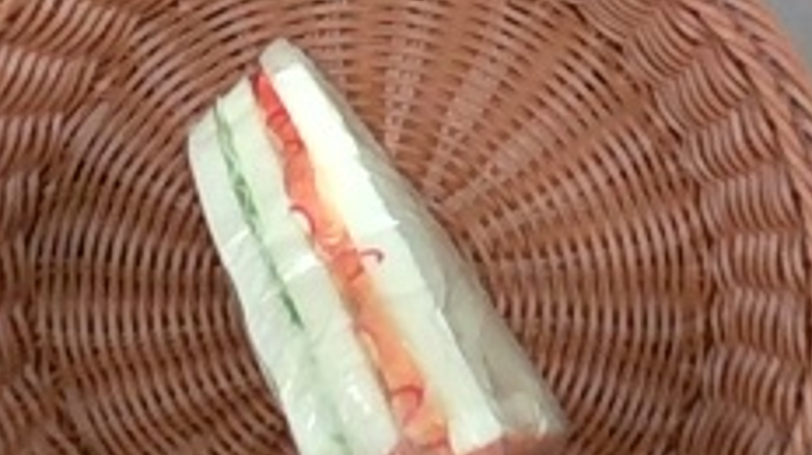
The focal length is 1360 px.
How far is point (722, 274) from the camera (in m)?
0.432
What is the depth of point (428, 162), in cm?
42.5
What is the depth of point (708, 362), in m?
0.437
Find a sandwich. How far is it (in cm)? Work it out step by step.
Position in the image: (411, 393)
Opposite edges: (258, 348), (447, 234)
Apparent size = sqrt((447 - 258)^2 + (348 - 234)^2) = 221 px
True size: about 5.9 cm
Depth = focal length * true size / apparent size = 1360 * 5.9 / 221 = 36.3 cm
